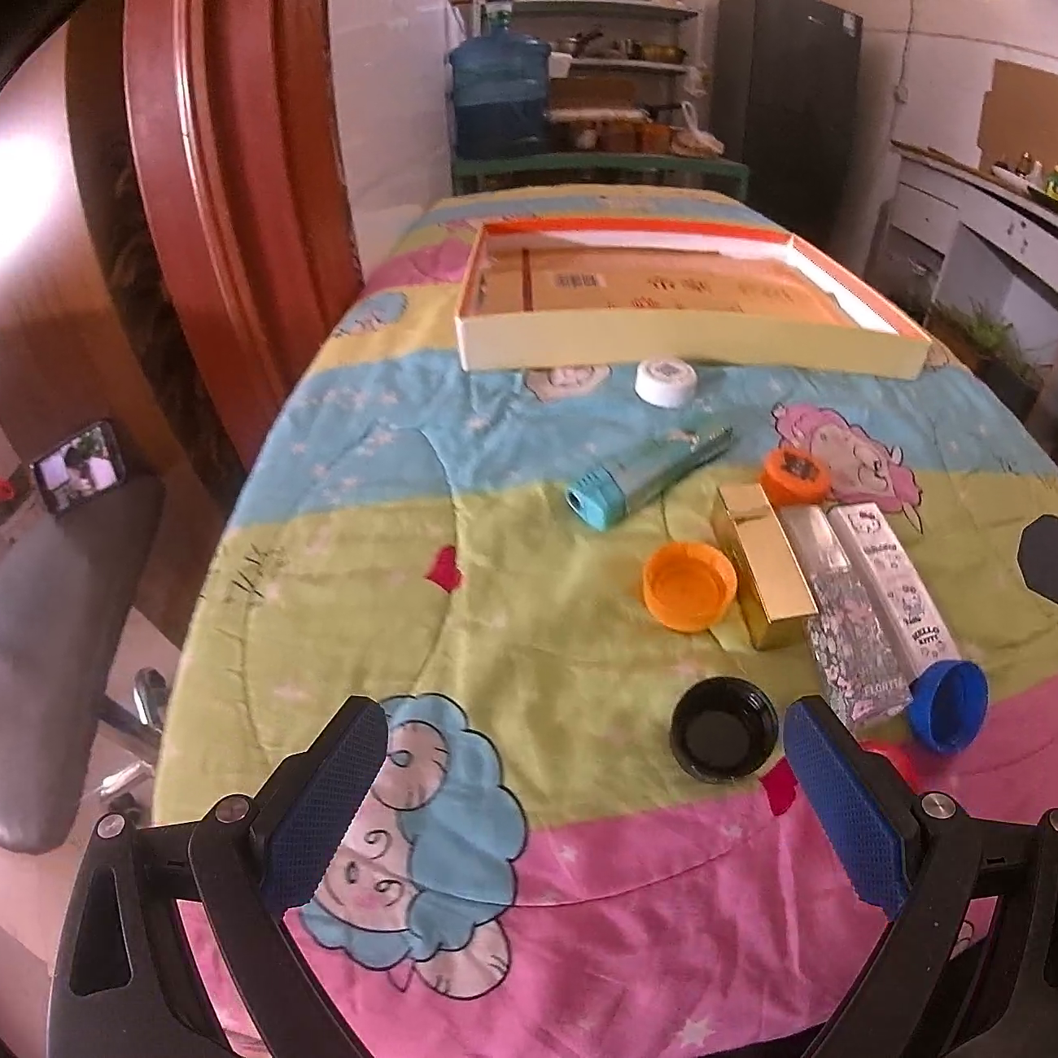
Q1. distance the orange cap located at (690, 582) and the white cap located at (668, 383)
Answer in millimeters. Return JSON.
A1. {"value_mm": 112}

Q2. How far does the orange cap located at (690, 582) lie from the point of view of this shot? Answer in millimeters. Return JSON.
A2. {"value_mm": 167}

Q3. the orange cap located at (690, 582), width
Answer in millimeters. Return JSON.
A3. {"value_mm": 31}

Q4. Nearer to camera: the white cap located at (668, 383), or the gold lighter located at (776, 604)? Return JSON.
A4. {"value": "gold lighter"}

